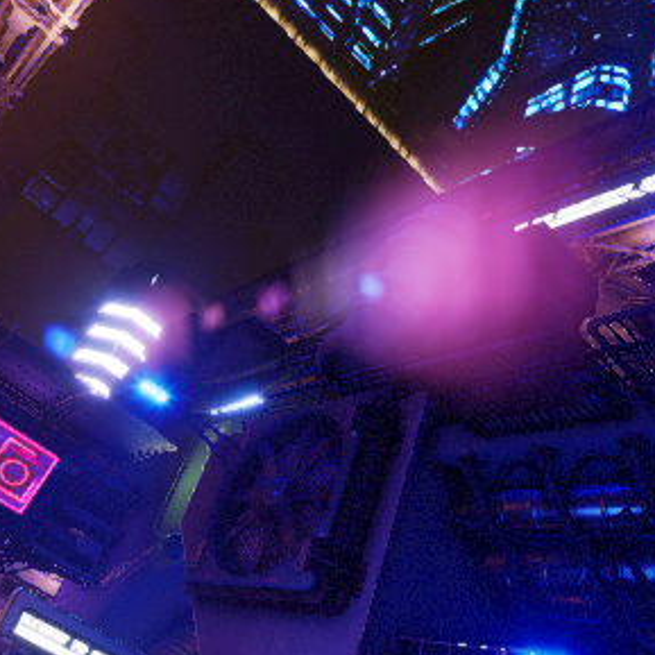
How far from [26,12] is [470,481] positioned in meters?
21.0

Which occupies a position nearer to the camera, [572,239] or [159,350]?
[159,350]

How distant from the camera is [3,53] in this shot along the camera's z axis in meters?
25.2

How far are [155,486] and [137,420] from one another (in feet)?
19.0

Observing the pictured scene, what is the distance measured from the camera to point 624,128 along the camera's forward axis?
47102 millimetres

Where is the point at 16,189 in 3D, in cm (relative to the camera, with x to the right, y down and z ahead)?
(-3279, -1453, 7210)

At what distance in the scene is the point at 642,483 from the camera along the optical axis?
12028mm

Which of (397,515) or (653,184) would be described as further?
(653,184)

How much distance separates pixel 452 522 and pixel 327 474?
2578 mm

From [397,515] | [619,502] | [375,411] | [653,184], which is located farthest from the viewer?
[653,184]

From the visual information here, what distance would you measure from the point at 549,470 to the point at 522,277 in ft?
52.2

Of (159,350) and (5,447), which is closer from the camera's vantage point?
(5,447)

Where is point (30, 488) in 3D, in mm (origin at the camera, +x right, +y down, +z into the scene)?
(-12245, 6562, 28465)

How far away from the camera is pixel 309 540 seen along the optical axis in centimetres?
1318

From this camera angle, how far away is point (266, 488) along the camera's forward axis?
49.3 feet

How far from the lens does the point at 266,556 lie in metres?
14.6

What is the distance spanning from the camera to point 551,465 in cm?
1368

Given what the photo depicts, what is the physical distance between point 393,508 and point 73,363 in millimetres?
50110

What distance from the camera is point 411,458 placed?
14.3 meters

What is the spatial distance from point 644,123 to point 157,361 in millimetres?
31388

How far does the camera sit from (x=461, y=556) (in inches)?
580

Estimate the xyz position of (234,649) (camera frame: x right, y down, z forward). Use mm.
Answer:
(-1921, 6320, 14303)

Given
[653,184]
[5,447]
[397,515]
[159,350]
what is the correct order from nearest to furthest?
1. [397,515]
2. [5,447]
3. [159,350]
4. [653,184]
